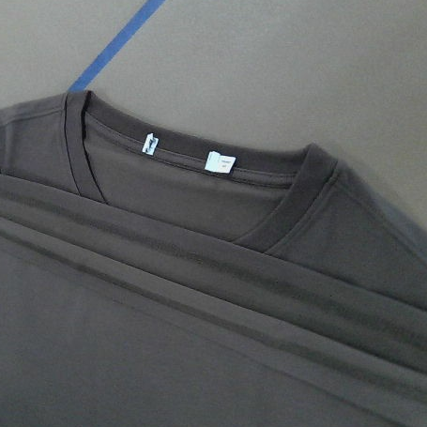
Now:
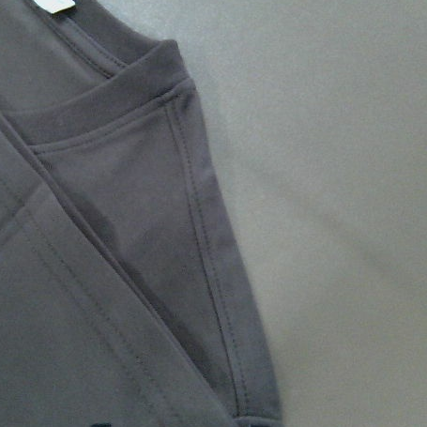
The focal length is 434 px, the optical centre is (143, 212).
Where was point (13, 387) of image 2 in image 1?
[180, 400]
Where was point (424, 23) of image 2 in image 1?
out of view
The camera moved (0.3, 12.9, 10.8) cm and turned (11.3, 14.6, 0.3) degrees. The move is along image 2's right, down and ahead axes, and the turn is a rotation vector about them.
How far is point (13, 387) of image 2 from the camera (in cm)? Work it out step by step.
Same point in image 1: (180, 400)
Lens distortion: small
With the camera's turn undone = (180, 400) rotated by (-11.3, -14.6, -0.3) degrees = (67, 516)
Parallax in y = 516 - 387 = 129 px
Pixels from centre = 516 - 212 = 304 px
Depth = (focal length * move down - pixels from centre * move ahead) / parallax = (434 * 12.9 - 304 * 10.8) / 129 = (5598.6 - 3283.2) / 129 = 2315.4 / 129 = 17.9 cm
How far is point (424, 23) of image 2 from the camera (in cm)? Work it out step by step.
Same point in image 1: out of view, so can't triangulate
Depth by eye ~ 17.2 cm
